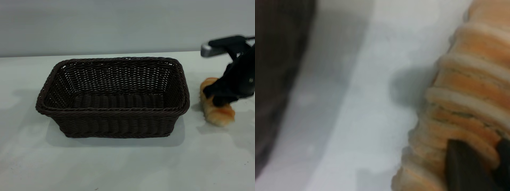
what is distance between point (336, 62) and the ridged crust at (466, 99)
92 millimeters

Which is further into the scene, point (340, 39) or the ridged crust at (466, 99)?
point (340, 39)

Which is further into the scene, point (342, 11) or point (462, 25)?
point (342, 11)

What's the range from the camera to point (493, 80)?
128 millimeters

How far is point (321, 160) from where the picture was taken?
174 millimeters

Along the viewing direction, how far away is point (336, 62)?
172 millimeters

